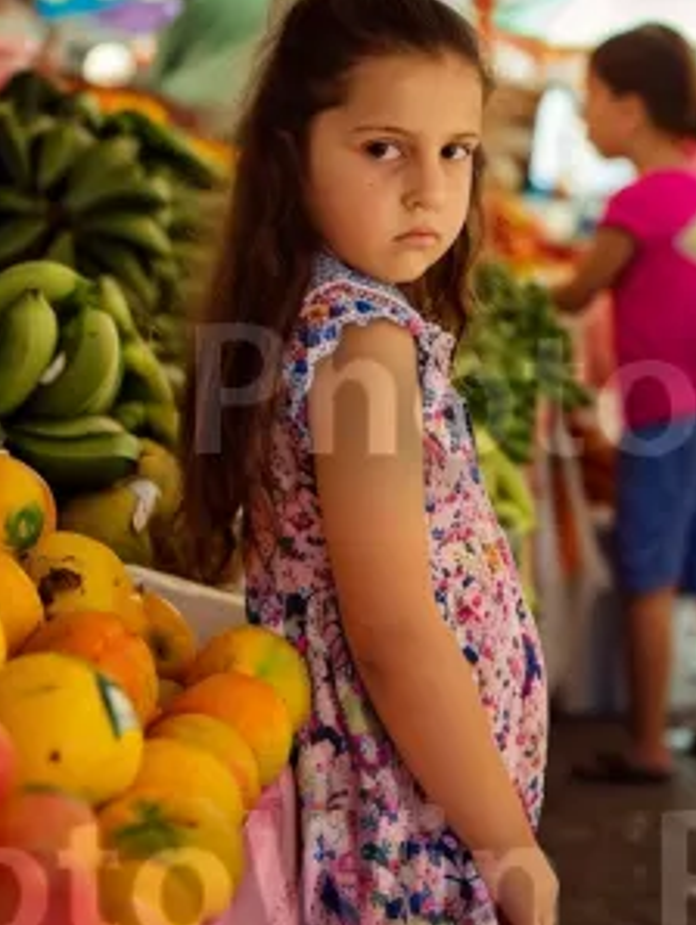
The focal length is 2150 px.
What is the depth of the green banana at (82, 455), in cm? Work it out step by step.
Edges: (10, 452), (142, 442)
Real span ≈ 17.6 cm
Span in pixels = sqrt((142 - 10)^2 + (452 - 442)^2) = 132 px
Distance from the camera = focal length * real span / span in pixels = 2150 * 17.6 / 132 = 286.7 cm
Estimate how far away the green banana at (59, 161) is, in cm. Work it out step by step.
Edges: (90, 132), (35, 191)
Real span ≈ 15.2 cm
Span in pixels = sqrt((90 - 35)^2 + (191 - 132)^2) = 81 px
Distance from the camera = focal length * real span / span in pixels = 2150 * 15.2 / 81 = 403.5 cm
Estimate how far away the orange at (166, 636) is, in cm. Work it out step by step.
Edges: (146, 589), (182, 682)
Real span ≈ 10.8 cm
Span in pixels = sqrt((182 - 146)^2 + (682 - 589)^2) = 100 px
Distance from the camera = focal length * real span / span in pixels = 2150 * 10.8 / 100 = 232.2 cm
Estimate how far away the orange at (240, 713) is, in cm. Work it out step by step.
Edges: (188, 684), (286, 764)
Real span ≈ 12.1 cm
Span in pixels = sqrt((286 - 188)^2 + (764 - 684)^2) = 127 px
Distance from the camera = focal length * real span / span in pixels = 2150 * 12.1 / 127 = 204.8 cm
